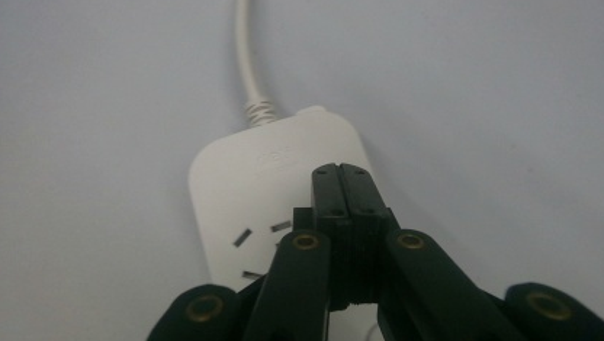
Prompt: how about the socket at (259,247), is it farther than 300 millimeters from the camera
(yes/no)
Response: no

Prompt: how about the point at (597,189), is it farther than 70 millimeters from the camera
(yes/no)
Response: yes

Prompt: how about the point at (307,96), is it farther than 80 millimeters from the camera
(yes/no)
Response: yes

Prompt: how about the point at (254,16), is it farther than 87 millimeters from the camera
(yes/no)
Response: yes

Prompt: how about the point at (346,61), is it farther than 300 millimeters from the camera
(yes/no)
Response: no

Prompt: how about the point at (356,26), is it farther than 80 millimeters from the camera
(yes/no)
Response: yes

